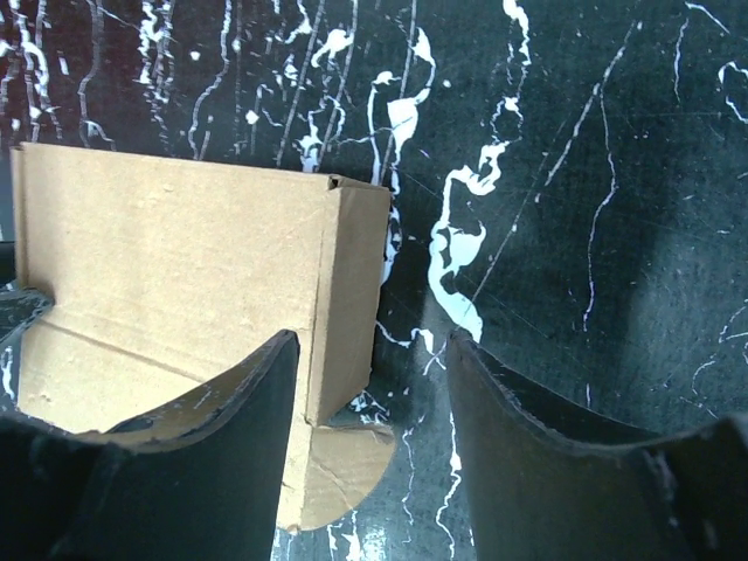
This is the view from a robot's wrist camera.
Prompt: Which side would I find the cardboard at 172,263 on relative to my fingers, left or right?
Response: left

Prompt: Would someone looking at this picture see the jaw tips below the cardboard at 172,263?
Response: yes

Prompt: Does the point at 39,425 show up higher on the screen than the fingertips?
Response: no

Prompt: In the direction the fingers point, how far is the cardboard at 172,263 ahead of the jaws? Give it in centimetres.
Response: 4.9

